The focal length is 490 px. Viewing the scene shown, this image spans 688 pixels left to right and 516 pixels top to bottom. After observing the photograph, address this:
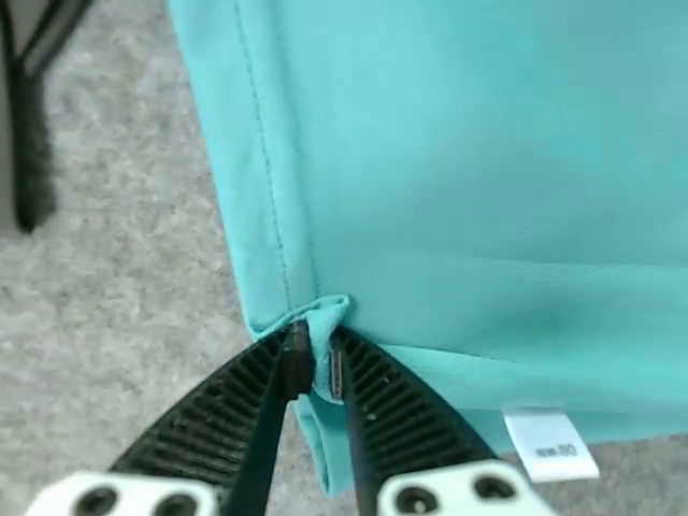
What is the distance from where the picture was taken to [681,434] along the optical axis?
13.7 centimetres

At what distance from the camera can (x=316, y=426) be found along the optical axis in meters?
0.130

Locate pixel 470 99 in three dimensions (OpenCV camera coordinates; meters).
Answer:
(0.029, -0.033, 0.104)

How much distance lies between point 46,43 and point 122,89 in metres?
0.016

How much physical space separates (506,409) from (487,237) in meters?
0.045

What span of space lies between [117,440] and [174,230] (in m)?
0.068

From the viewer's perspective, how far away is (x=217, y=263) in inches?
4.77

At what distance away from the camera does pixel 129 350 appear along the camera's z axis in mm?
131

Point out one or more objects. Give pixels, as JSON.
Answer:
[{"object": "white tag", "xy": [550, 446]}]

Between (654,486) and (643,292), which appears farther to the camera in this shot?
(654,486)

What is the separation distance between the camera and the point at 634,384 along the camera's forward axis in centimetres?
12.1

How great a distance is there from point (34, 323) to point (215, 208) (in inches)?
2.34

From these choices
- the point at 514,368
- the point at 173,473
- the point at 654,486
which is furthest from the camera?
the point at 654,486

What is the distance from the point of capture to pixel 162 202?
116 millimetres

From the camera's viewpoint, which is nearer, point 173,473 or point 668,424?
point 173,473

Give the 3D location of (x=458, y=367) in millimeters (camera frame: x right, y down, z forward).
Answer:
(31, 28, 123)

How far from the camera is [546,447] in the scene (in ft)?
0.389

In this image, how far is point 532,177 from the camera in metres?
0.109
